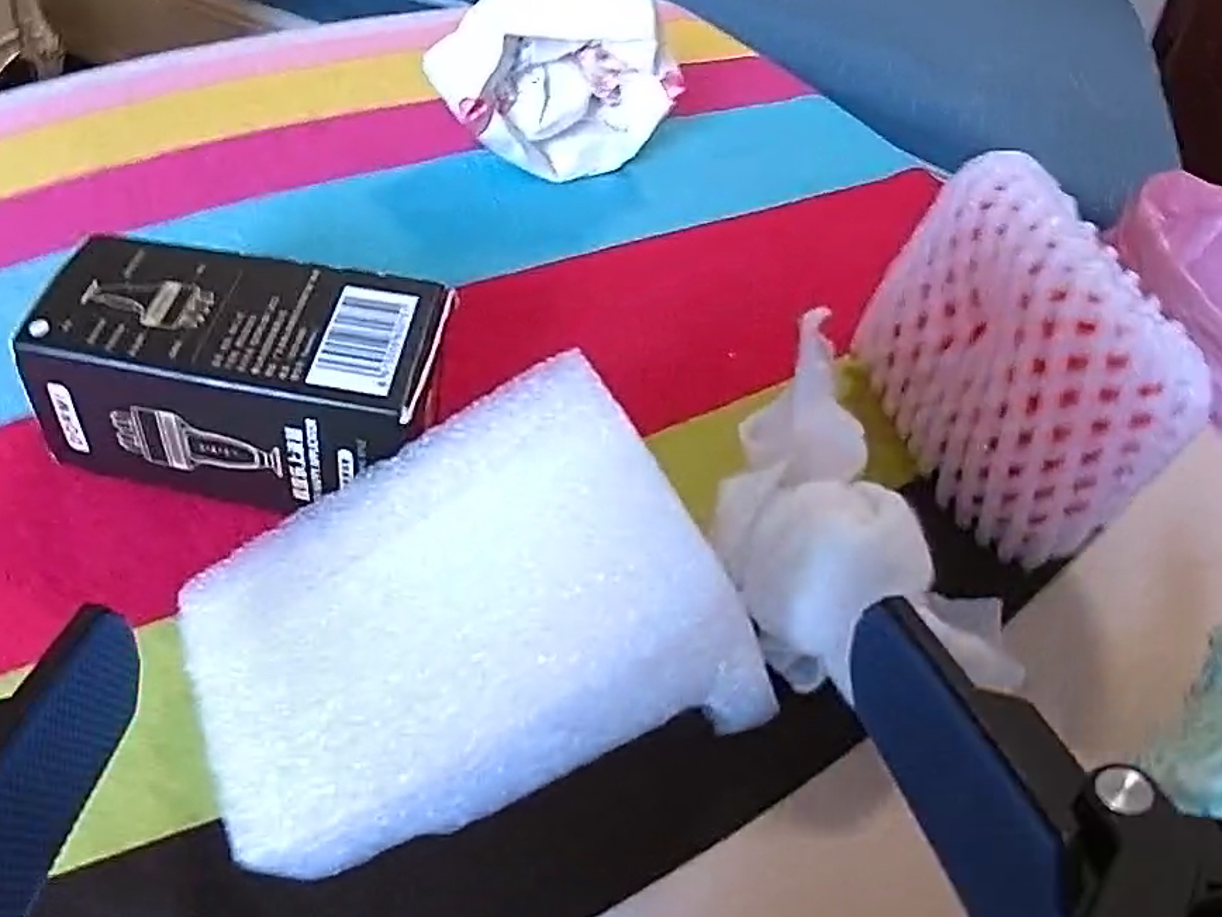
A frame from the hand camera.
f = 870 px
Where in the image do you see a crumpled paper ball, and how far from the camera (in cm)? -> [556, 92], 27.2 centimetres
depth from camera for the white foam block at [472, 641] -> 11.8 centimetres
Point to the knotted white tissue. -> [824, 557]
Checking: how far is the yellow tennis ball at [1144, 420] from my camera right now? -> No yellow tennis ball in view, so I can't say.
